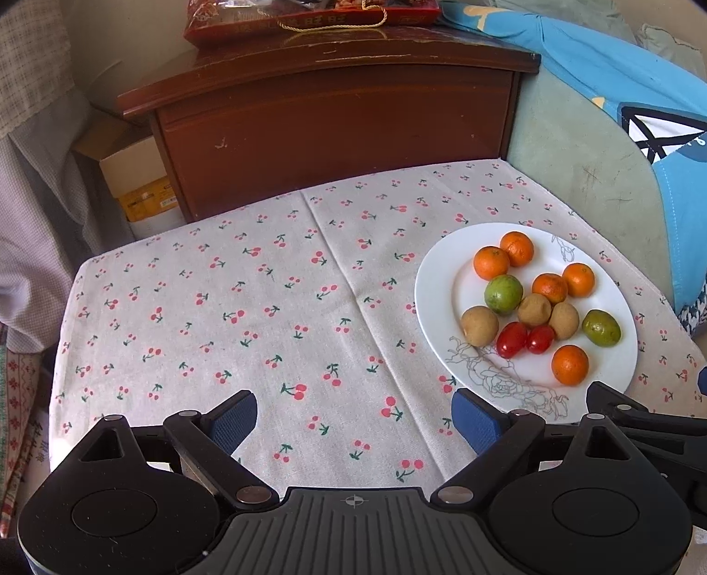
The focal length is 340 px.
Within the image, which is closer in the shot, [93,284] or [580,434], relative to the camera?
[580,434]

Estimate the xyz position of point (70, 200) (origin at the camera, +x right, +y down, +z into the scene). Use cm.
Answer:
(-41.9, -13.9, 37.2)

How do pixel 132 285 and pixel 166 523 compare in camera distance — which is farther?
pixel 132 285

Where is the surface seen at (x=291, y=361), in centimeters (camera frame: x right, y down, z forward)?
(-4.4, 5.3, 24.0)

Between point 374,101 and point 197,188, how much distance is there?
227 mm

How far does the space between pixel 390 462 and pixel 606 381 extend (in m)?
0.172

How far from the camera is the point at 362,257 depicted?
303 mm

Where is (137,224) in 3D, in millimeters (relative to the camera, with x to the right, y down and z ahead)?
(-370, -115, 500)

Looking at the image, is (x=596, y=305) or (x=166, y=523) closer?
(x=166, y=523)

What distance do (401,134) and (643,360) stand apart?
1.171 ft

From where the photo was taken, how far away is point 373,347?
245 millimetres

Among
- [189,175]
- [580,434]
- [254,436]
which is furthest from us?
[189,175]

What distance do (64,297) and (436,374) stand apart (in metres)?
0.506

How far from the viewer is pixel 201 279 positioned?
298 mm

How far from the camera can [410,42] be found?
0.291 m

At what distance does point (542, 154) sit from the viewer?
15.02 inches

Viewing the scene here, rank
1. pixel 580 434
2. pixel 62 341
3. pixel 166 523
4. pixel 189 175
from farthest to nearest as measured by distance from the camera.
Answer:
pixel 189 175
pixel 62 341
pixel 580 434
pixel 166 523

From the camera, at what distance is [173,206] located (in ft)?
1.662

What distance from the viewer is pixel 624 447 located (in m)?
0.062

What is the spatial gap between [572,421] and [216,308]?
0.285 metres

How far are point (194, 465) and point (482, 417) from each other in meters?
0.090

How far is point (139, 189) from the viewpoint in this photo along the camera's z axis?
1.517 ft

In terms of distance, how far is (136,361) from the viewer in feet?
0.785
